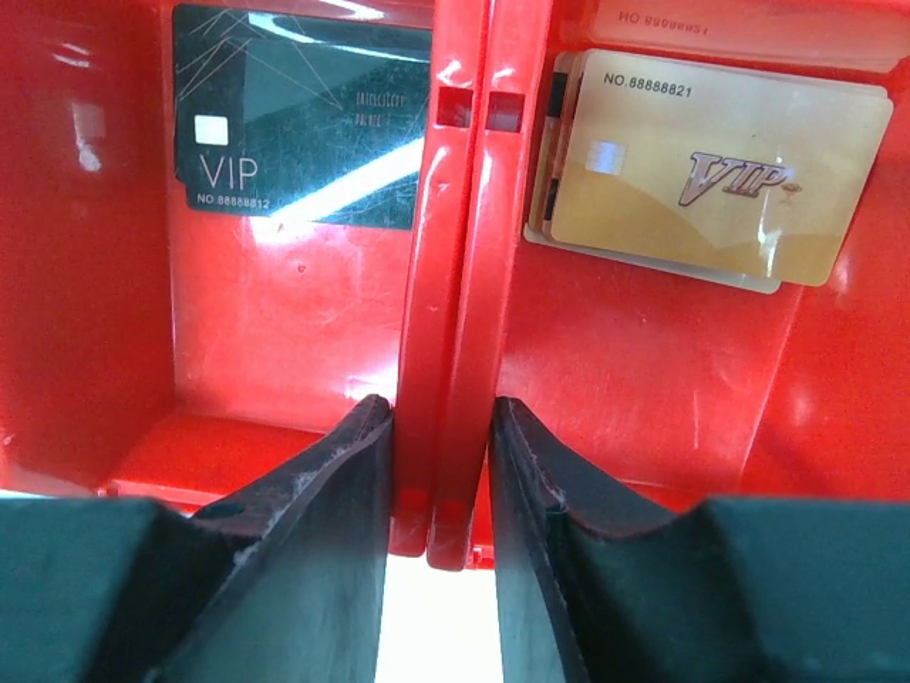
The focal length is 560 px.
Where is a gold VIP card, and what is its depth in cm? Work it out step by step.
Location: (700, 164)
Edges: (567, 144), (863, 188)
Size in pixels = sqrt((863 - 567)**2 + (188 - 144)**2) = 299 px
Real size ~ 8.6 cm
Distance from the camera = focal length * real size / size in pixels = 560 * 8.6 / 299 = 16.1 cm
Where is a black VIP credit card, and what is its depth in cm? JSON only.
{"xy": [302, 113], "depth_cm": 17.8}
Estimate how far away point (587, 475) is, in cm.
8.6
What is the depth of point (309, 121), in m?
0.179
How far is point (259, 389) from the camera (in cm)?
21.1
